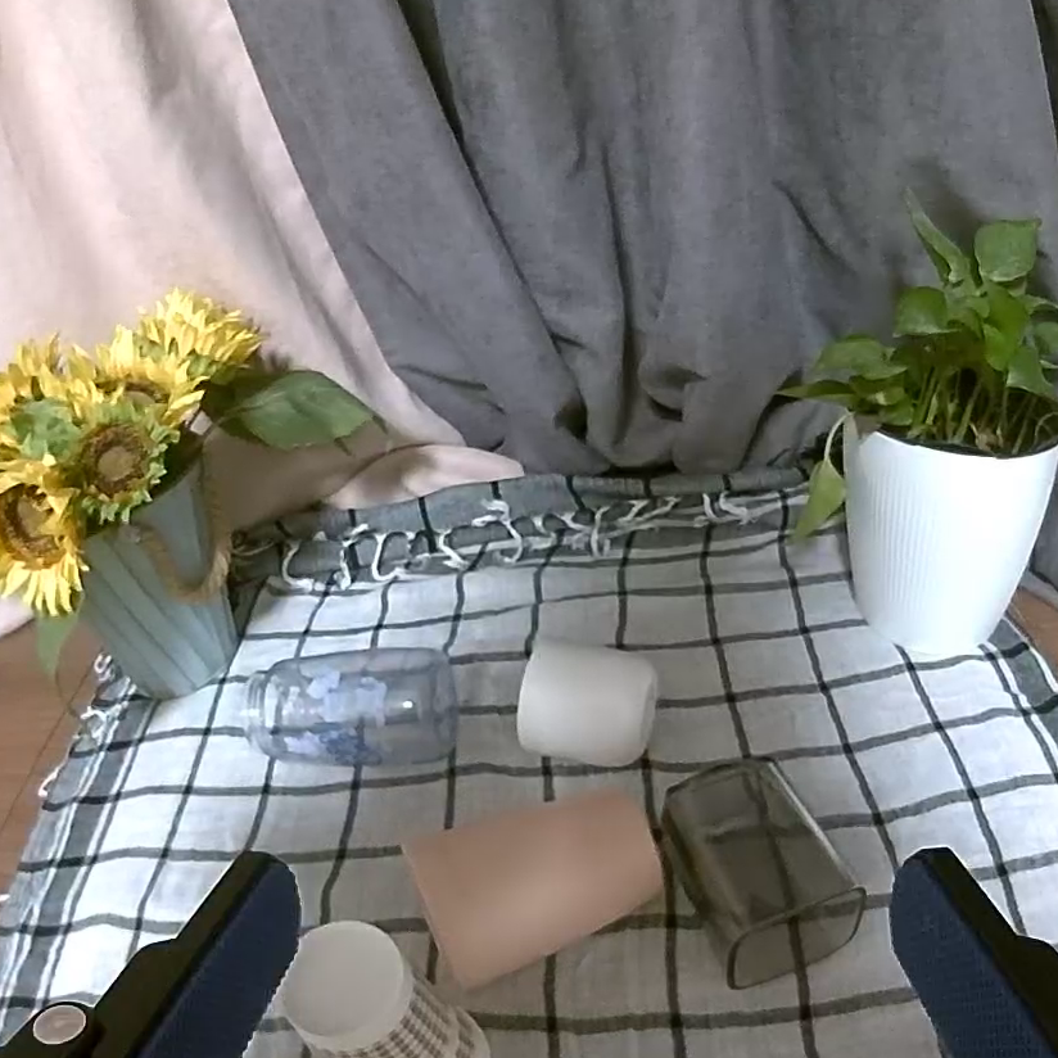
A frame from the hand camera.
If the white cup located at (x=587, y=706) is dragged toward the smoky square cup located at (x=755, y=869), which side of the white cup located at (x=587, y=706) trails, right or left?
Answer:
Left.
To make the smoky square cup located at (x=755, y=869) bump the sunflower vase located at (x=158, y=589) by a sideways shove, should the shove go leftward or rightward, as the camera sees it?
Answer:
Leftward.
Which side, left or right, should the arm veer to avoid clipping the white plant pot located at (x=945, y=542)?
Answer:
Left.
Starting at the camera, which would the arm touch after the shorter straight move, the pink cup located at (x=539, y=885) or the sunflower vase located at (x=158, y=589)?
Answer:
The pink cup.
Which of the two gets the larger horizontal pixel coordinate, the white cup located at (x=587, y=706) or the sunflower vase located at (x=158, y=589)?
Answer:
The white cup.
